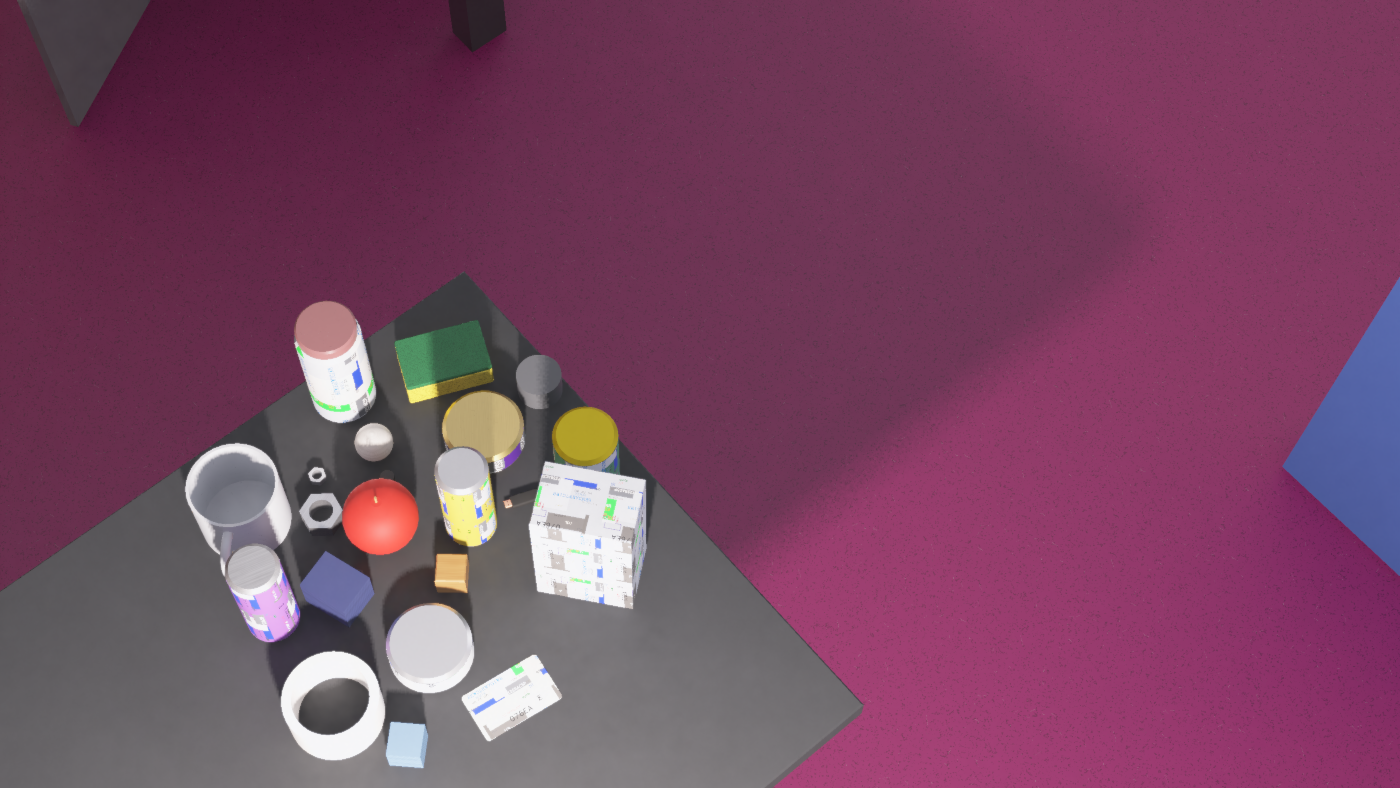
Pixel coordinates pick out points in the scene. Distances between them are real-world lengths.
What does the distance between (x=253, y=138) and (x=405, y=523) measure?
1512mm

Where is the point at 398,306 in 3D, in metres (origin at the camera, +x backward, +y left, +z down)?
(-3.286, 0.477, -0.138)

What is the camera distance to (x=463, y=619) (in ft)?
6.788

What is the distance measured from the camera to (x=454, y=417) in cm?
217.0

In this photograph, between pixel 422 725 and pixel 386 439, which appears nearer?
pixel 422 725

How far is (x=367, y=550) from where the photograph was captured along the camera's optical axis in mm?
2100

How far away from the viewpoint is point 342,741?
199.2 centimetres

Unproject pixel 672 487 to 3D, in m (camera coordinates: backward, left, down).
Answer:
(-3.150, 0.042, 0.142)

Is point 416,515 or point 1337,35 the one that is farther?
point 1337,35

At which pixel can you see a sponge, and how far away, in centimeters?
[444,361], 220.0 centimeters

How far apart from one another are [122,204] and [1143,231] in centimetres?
165.6

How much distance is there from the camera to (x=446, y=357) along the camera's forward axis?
2202mm

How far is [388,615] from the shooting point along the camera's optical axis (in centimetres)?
210.4

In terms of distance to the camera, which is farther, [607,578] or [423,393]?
[423,393]

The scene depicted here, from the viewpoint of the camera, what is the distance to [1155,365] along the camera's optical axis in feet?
10.707

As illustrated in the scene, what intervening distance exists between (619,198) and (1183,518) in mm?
1030

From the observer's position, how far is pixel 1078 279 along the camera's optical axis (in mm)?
3334

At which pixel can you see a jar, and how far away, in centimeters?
(334, 361), 208.5 centimeters

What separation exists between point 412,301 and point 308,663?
133.0 centimetres
